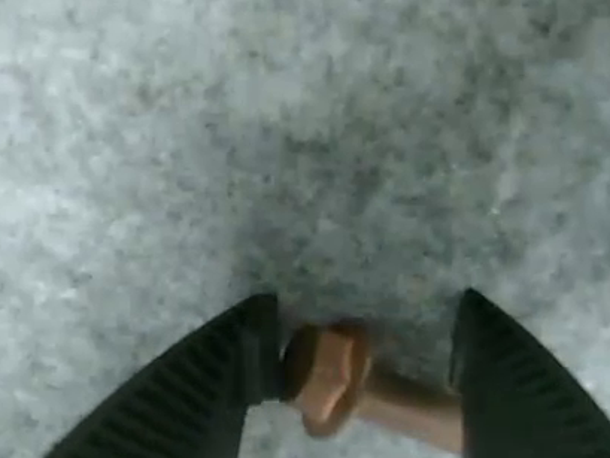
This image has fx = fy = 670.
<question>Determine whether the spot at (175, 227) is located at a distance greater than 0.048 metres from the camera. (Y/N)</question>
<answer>Y</answer>
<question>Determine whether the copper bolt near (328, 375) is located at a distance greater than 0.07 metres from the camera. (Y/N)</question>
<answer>Y</answer>
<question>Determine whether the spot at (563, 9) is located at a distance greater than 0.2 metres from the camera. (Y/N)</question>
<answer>N</answer>
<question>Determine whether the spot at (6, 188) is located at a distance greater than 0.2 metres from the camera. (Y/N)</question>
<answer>N</answer>
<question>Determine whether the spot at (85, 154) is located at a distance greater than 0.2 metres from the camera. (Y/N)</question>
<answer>N</answer>
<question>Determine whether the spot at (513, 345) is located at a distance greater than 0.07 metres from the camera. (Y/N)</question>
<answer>Y</answer>
